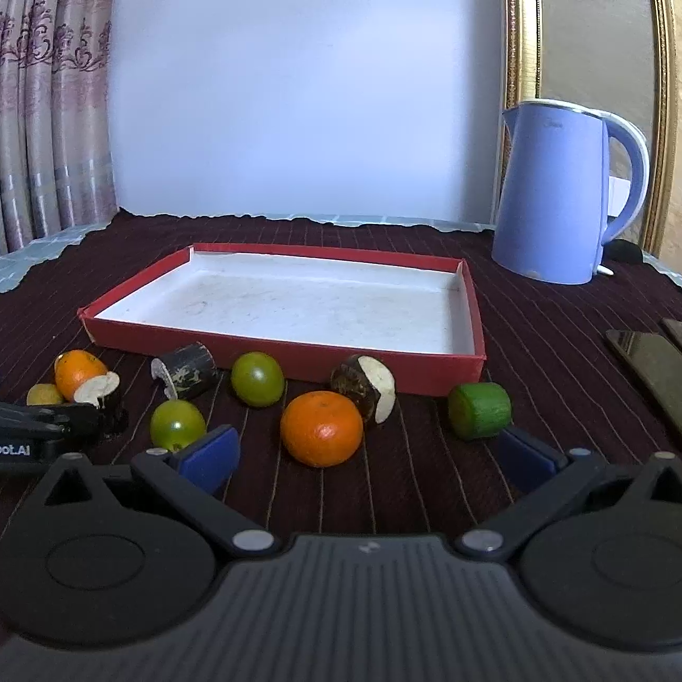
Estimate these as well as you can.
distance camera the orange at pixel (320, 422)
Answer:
approximately 18.3cm
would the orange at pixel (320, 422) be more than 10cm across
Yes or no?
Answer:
no
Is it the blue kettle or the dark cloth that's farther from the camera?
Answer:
the blue kettle
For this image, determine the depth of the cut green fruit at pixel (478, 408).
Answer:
approximately 20.0cm
